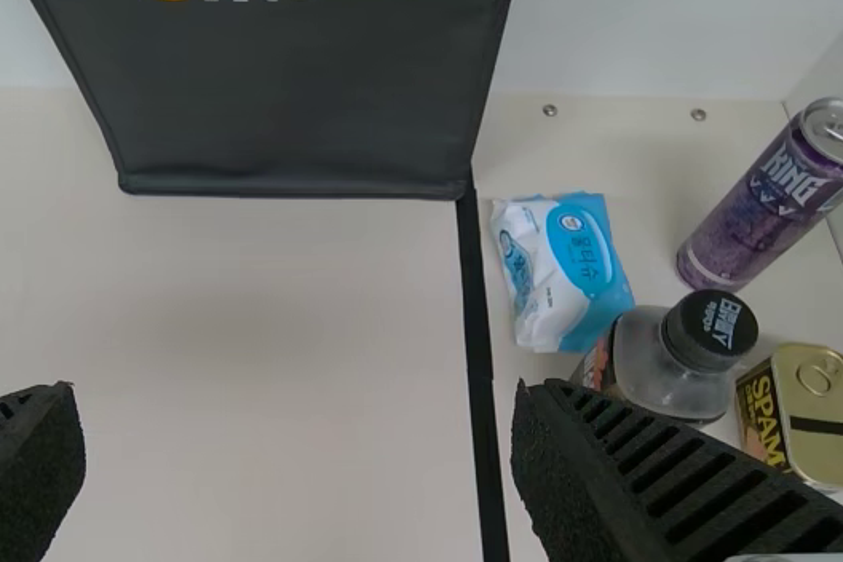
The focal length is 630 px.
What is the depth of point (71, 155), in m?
0.552
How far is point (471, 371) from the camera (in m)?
0.474
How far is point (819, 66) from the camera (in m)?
0.563
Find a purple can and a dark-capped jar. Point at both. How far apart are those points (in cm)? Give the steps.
Purple can: at (773, 200), depth ≈ 40.8 cm
Dark-capped jar: at (668, 360), depth ≈ 33.5 cm
Offset in the image plane ≈ 15.1 cm
Depth offset = 40.8 − 33.5 = 7.3 cm
Total distance = √(offset in the image plane² + depth offset²) = √(15.1² + 7.3²) = 16.8 cm
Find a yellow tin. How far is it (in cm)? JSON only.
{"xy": [797, 415], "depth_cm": 41.5}
